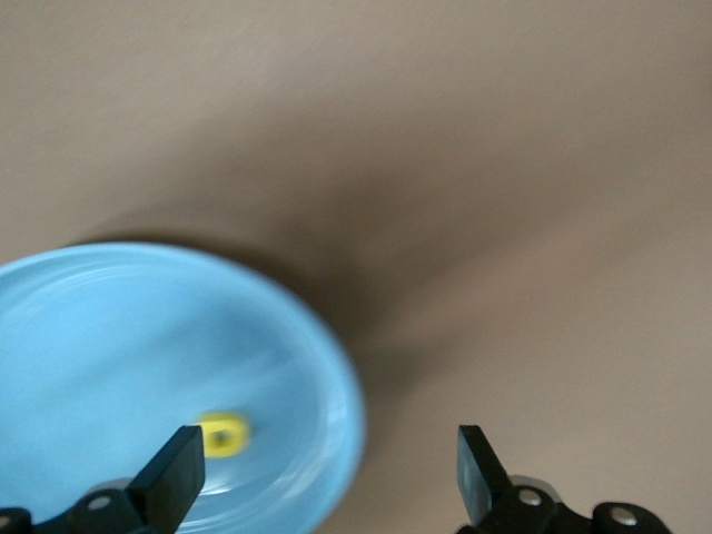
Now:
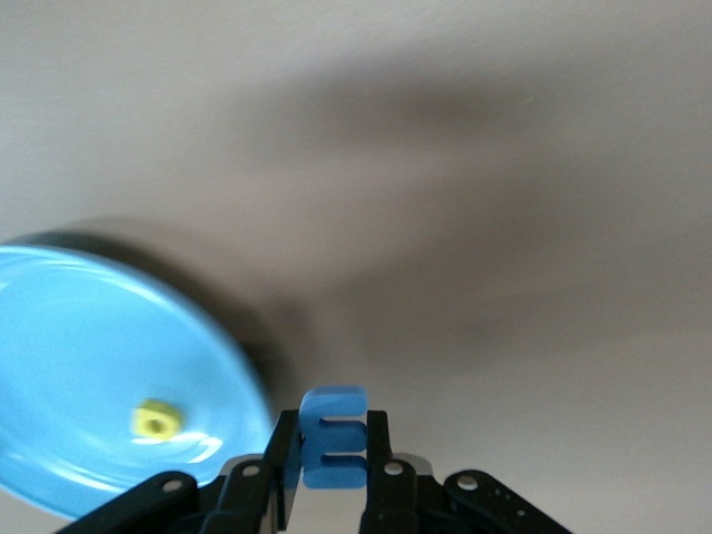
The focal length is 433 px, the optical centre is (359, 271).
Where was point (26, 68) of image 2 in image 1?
[22, 65]
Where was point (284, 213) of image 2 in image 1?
[317, 155]
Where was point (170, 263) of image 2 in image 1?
[209, 243]
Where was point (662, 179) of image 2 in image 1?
[630, 37]
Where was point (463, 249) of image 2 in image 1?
[487, 147]
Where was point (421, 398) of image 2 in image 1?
[480, 314]
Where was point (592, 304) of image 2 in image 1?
[603, 168]
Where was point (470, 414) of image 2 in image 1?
[527, 315]
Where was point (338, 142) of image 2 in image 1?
[357, 70]
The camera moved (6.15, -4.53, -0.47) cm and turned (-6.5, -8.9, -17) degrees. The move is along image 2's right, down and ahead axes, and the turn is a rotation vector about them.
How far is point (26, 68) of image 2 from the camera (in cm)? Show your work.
Match in image 1: (22, 65)
Lens distortion: small
With the camera's turn undone = (22, 65) rotated by (6.5, 8.9, 17) degrees = (176, -56)
Shift in x = 176 − 26 = 150 px
Pixels from centre = 176 − 359 = -183 px
Depth = (focal length × move right − pixels from centre × move ahead) / shift = (433 × 6.15 − (-183) × (-0.47)) / 150 = (2662.95 − 86.01) / 150 = 2576.94 / 150 = 17.2 cm
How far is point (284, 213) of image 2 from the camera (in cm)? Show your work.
Match in image 1: (317, 155)
Lens distortion: small
With the camera's turn undone = (317, 155) rotated by (6.5, 8.9, 17) degrees = (428, 103)
Shift in x = 428 − 284 = 144 px
Pixels from centre = 428 − 359 = 69 px
Depth = (focal length × move right − pixels from centre × move ahead) / shift = (433 × 6.15 − 69 × (-0.47)) / 144 = (2662.95 − (-32.43)) / 144 = 2695.38 / 144 = 18.7 cm
